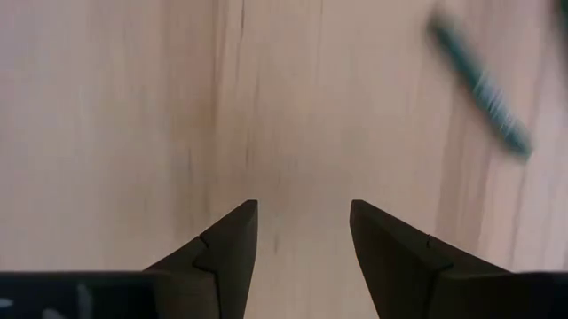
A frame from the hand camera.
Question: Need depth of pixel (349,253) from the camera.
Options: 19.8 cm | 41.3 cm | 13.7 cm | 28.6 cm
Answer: 13.7 cm

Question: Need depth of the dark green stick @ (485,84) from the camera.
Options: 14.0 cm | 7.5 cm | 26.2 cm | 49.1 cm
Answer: 14.0 cm

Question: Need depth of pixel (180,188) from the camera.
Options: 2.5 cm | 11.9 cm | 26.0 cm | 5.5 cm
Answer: 11.9 cm

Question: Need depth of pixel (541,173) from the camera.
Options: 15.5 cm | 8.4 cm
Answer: 15.5 cm

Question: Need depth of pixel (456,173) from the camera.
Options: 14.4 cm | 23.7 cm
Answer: 14.4 cm

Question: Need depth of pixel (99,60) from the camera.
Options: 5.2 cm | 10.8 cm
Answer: 10.8 cm

